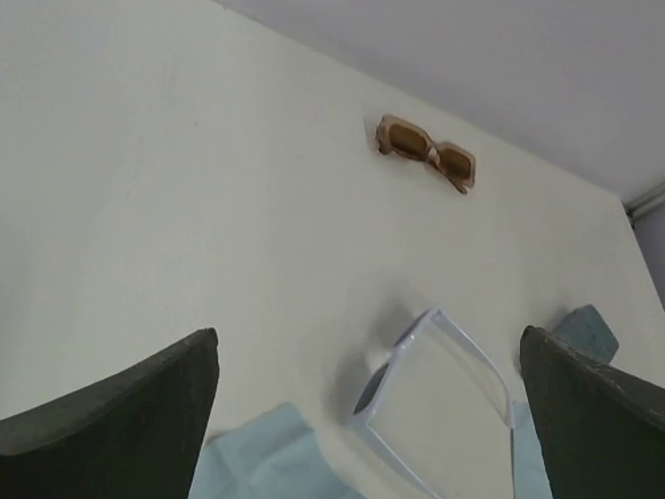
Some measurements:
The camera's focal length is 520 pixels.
Distance to the spot at pixel (587, 141) exceeds distance to the spot at pixel (305, 101) by how much?
a: 15.5 cm
b: 25.0 cm
Answer:
b
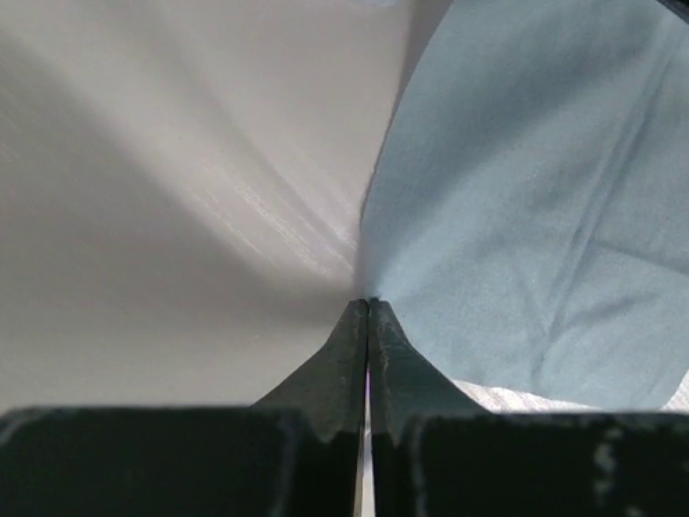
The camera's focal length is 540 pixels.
Distance to the spot at pixel (260, 43) exceeds distance to the spot at pixel (402, 368) by how much?
a: 6.6 cm
b: 3.1 cm
Answer:
b
